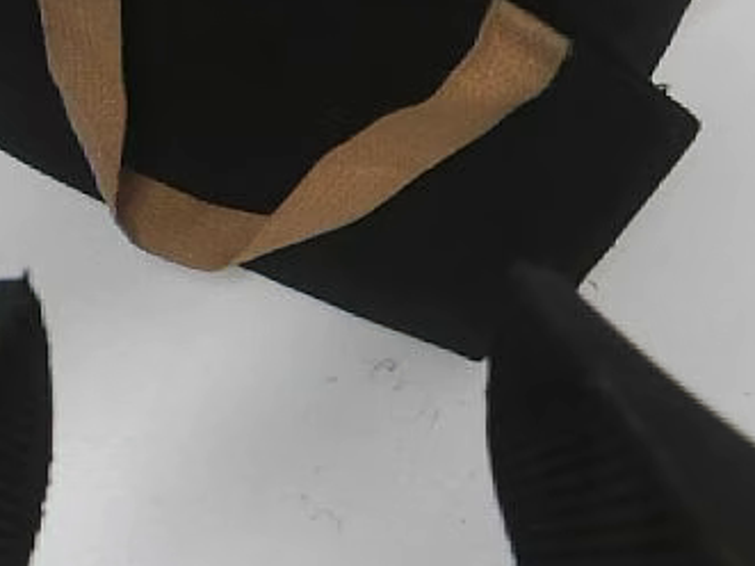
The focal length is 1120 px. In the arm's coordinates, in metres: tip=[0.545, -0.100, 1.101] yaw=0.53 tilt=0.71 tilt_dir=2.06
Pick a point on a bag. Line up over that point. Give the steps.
Bag: pixel (306, 62)
Where the gripper would land: (235, 434)
Gap right in the picture: about 0.018 m
Gap up in the picture: about 0.100 m
Picture right, in the arm's axes = (cos(yaw), sin(yaw)) = (cos(0.53), sin(0.53)) = (0.863, 0.506)
Picture up, in the arm's axes = (-sin(yaw), cos(yaw)) = (-0.506, 0.863)
Move = gap right * picture right + gap up * picture up = 0.018 * (0.863, 0.506) + 0.100 * (-0.506, 0.863) = (-0.035, 0.095) m
Target = tip + move = (0.545, -0.100) + (-0.035, 0.095) = (0.510, -0.005) m
Length of the move = sqrt((-0.035)^2 + 0.095^2) = 0.101 m
Lined up before the move (within 0.02 m)? 0.101 >= 0.02, so no
